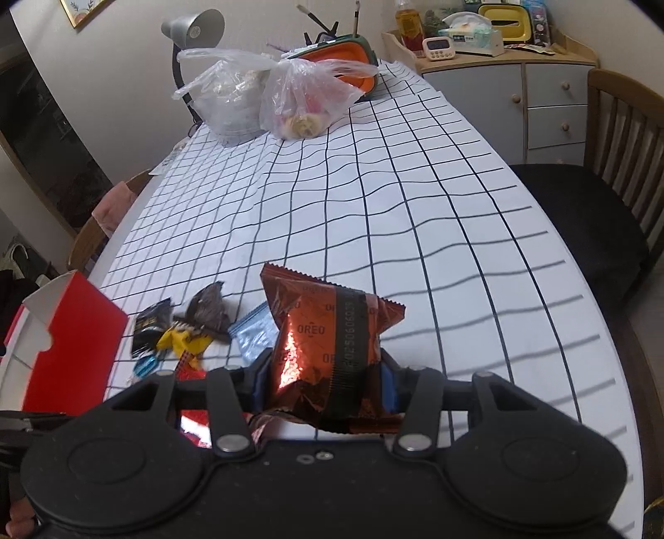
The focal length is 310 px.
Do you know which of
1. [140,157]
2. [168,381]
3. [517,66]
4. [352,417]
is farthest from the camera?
[140,157]

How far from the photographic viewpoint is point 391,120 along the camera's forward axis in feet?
1.539

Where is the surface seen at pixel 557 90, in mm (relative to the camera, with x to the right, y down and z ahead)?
(622, -518, 532)

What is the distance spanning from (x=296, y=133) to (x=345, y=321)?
0.494 meters

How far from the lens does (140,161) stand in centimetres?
104.1

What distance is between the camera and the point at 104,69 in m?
0.706

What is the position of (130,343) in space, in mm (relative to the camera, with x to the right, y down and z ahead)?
(-255, 80, 335)

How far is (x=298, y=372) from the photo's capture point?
11.1 centimetres

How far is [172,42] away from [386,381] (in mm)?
1160

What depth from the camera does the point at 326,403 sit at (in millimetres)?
110

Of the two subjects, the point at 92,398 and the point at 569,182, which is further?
the point at 569,182

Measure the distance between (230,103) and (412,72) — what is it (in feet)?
1.400

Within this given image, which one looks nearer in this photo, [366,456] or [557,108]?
[366,456]

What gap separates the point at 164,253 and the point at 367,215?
1.071 feet

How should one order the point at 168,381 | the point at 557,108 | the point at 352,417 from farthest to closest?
the point at 557,108, the point at 352,417, the point at 168,381

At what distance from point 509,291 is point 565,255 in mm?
72

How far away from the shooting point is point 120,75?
744mm

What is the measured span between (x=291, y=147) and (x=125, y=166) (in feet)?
3.253

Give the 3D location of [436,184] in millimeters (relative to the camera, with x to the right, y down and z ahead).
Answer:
(124, -111, 321)

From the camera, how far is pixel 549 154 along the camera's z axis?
26.97 inches

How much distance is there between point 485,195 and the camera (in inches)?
11.32

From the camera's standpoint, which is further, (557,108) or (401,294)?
(557,108)

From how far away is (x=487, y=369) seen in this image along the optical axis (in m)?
0.186
